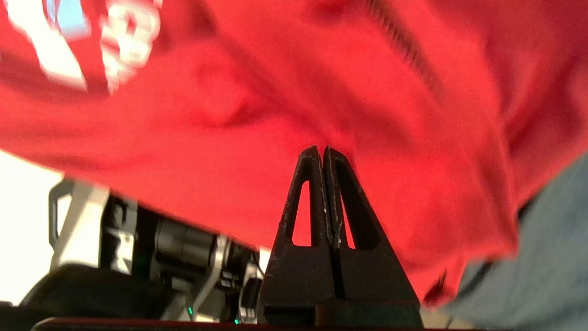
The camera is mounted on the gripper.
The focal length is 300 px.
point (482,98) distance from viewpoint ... 13.0 cm
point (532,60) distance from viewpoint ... 12.2 cm
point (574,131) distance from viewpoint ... 12.5 cm
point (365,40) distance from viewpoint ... 12.7 cm
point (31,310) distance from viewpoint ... 31.1 cm
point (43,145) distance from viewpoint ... 17.7 cm
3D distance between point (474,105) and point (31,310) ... 44.2 cm
